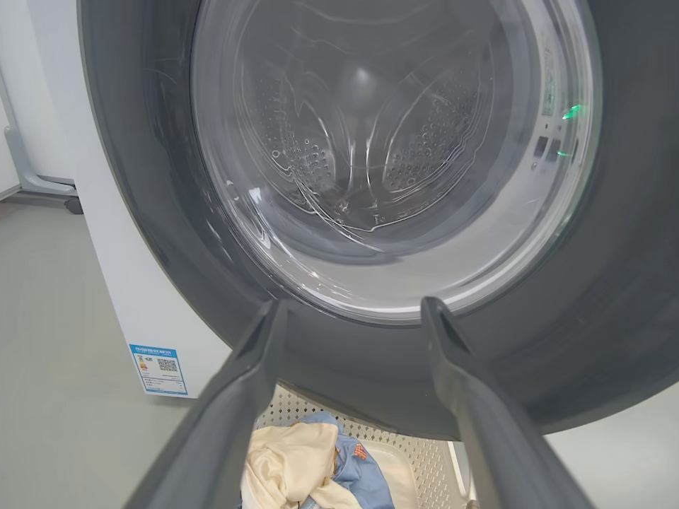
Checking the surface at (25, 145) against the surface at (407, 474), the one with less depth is the surface at (407, 474).
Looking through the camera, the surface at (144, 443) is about 0.490 m away.
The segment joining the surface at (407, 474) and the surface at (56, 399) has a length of 0.557 m.
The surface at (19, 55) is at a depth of 0.859 m.
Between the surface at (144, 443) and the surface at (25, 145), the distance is 0.969 m.
